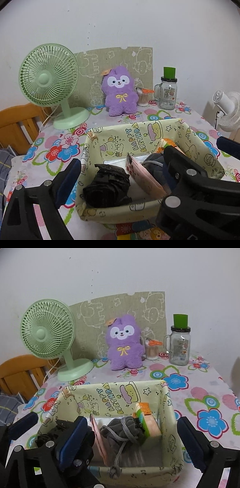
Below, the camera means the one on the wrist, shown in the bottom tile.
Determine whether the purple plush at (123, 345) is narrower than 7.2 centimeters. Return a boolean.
False
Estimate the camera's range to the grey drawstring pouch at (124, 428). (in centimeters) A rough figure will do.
17 centimeters.
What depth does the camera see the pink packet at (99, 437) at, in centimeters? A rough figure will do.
17 centimeters.
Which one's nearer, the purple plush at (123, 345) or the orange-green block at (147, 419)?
The orange-green block.
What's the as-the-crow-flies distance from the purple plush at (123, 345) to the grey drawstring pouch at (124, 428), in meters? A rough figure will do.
0.33 meters.
